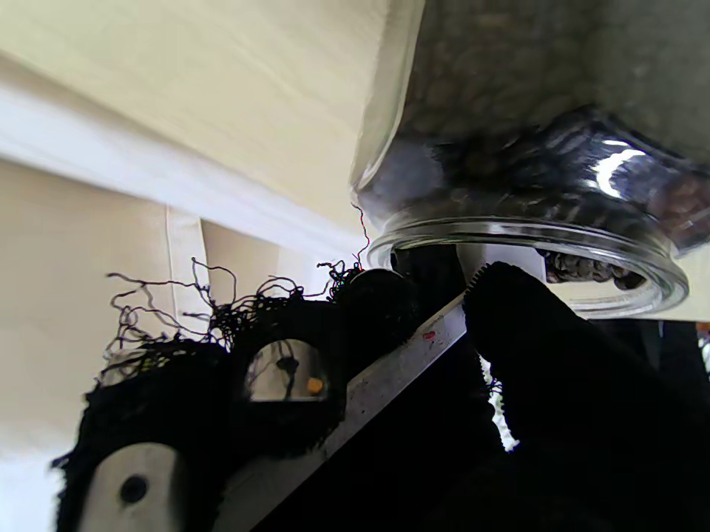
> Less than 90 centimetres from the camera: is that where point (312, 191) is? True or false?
true
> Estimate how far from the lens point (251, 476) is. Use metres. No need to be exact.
0.06
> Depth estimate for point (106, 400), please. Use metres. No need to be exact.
0.06
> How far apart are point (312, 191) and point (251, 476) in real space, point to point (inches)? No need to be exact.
15
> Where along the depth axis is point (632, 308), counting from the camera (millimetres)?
122
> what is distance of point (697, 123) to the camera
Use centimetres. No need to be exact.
9
